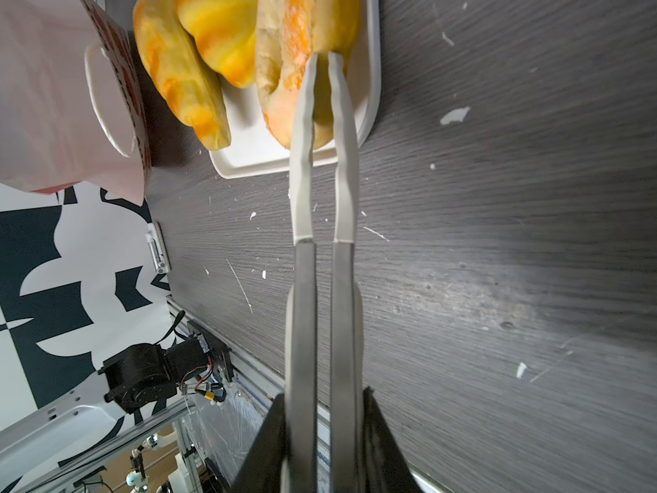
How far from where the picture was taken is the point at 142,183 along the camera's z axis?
13.35 inches

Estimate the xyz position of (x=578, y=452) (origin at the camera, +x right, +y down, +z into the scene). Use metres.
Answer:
(0.108, 0.083, 0.120)

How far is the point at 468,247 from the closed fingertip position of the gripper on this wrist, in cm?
9.6

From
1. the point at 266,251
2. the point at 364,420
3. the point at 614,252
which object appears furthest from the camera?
the point at 266,251

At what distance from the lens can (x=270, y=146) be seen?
23.2cm

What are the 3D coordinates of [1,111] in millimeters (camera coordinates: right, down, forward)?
(-340, -132, 281)

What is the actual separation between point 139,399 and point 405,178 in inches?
19.18

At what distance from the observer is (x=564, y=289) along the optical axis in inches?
4.39

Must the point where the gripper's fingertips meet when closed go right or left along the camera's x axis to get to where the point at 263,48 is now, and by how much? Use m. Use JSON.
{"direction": "left", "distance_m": 0.032}

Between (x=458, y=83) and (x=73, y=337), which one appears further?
(x=73, y=337)

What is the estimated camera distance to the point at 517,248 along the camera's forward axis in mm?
120

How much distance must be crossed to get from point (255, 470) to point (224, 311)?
0.389m

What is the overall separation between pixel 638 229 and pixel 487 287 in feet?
0.176

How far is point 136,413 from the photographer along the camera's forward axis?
71.2cm

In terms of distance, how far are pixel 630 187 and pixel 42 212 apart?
0.873 metres

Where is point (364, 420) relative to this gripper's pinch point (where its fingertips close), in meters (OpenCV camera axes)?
(0.013, -0.005, -0.016)

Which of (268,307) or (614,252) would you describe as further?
(268,307)

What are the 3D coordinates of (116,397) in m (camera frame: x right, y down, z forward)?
(-0.306, 0.203, 0.391)

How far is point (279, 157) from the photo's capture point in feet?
0.745

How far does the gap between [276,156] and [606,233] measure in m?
0.206

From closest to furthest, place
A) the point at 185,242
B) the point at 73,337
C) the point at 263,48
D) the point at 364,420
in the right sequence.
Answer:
the point at 364,420 < the point at 263,48 < the point at 185,242 < the point at 73,337

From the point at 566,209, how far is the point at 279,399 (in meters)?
0.122

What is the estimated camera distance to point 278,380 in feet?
1.079

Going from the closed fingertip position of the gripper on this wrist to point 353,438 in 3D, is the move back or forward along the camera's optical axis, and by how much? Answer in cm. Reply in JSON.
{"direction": "back", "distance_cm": 2.1}

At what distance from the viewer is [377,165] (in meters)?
0.163

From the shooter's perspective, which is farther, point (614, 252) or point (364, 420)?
point (614, 252)

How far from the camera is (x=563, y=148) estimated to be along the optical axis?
103mm
